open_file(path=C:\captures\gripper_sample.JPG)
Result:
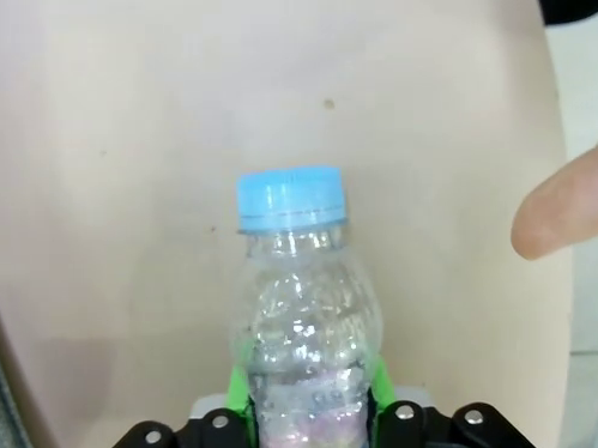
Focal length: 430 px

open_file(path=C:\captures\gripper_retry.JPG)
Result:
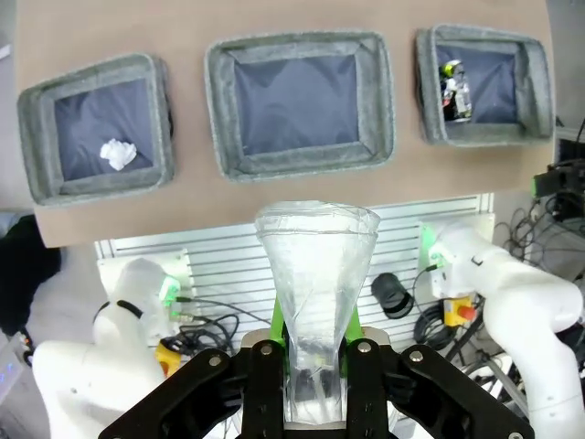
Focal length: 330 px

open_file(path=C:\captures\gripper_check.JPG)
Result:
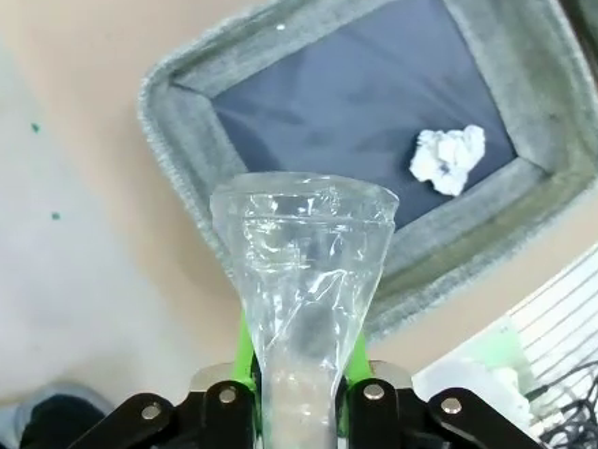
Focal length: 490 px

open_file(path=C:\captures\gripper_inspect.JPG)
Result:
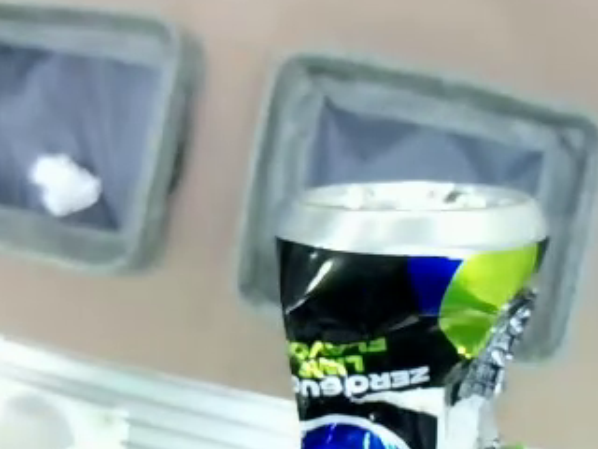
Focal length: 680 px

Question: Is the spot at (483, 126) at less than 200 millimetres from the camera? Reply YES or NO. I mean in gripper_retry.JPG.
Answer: NO

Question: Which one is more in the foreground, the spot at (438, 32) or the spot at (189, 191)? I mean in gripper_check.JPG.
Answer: the spot at (189, 191)

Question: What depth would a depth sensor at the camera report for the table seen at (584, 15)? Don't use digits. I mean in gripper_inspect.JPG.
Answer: six hundred two millimetres

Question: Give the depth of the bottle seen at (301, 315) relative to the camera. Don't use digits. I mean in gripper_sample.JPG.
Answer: one hundred seven millimetres

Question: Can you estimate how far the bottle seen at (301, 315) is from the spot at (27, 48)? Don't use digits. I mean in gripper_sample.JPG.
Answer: one hundred fifty-seven millimetres

